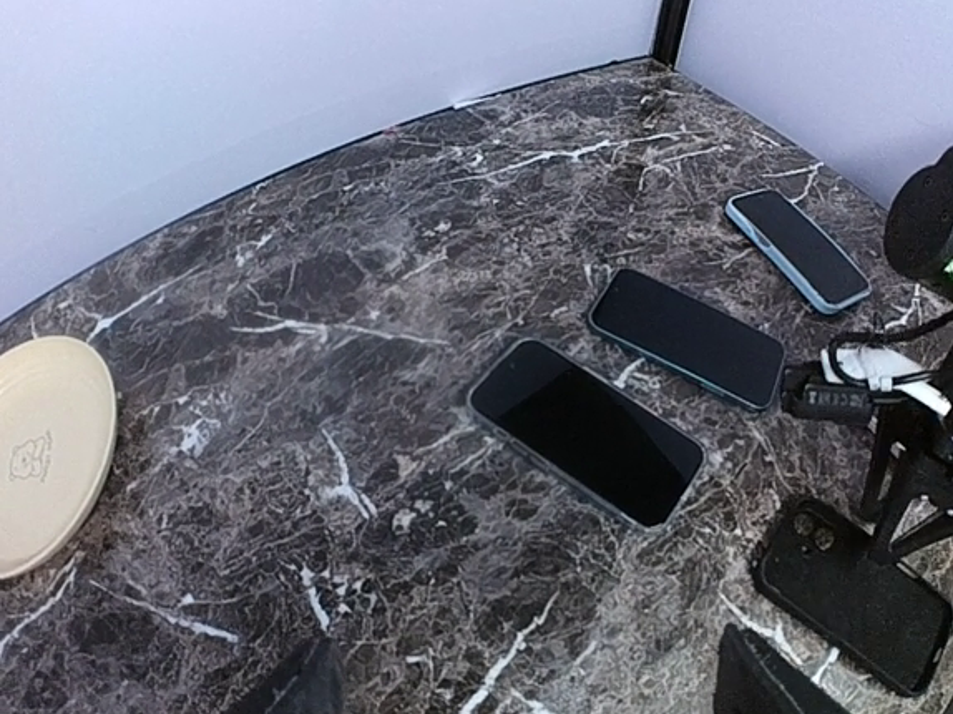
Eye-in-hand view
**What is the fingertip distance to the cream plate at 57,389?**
44.1 cm

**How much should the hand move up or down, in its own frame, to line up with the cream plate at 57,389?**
down: 6.8 cm

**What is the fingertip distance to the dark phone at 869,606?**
31.4 cm

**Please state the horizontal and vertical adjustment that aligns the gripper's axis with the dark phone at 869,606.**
right: 22.0 cm, down: 17.1 cm

